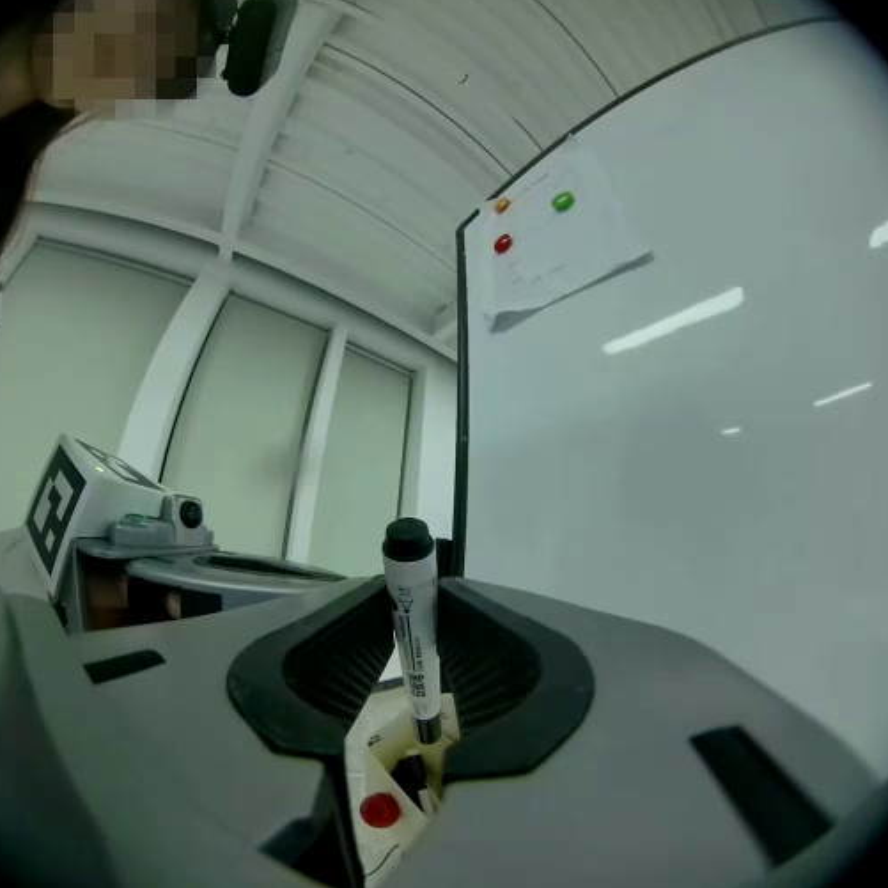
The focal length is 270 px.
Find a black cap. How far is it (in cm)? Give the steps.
Position in the image: (406, 543)
Edge pixels: (385, 539), (433, 539)
Span in pixels = 433 - 385 = 48 px
True span ~ 1.6 cm
Distance = focal length * true span / span in pixels = 270 * 1.6 / 48 = 9.0 cm
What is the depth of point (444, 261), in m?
1.592
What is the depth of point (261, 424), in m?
1.471
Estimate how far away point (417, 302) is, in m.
1.913
